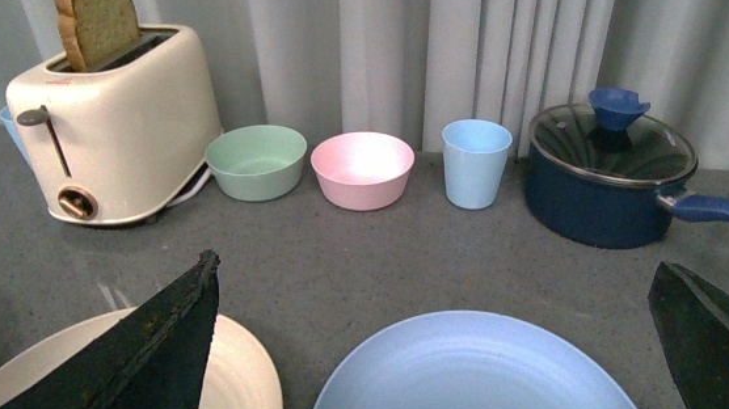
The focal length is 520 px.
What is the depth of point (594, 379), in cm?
37.3
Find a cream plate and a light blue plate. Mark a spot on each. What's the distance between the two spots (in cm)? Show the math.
Cream plate: at (249, 396), depth: about 36.5 cm
Light blue plate: at (485, 396), depth: about 38.2 cm
Gap across the image: about 16.9 cm
Depth gap = 38.2 - 36.5 = 1.7 cm
Total distance = sqrt(gap across the image^2 + depth gap^2) = sqrt(16.9^2 + 1.7^2) = 17.0 cm
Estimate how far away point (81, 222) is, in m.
0.53
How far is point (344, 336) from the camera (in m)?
0.44
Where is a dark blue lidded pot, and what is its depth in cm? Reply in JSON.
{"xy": [610, 185], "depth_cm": 49.3}
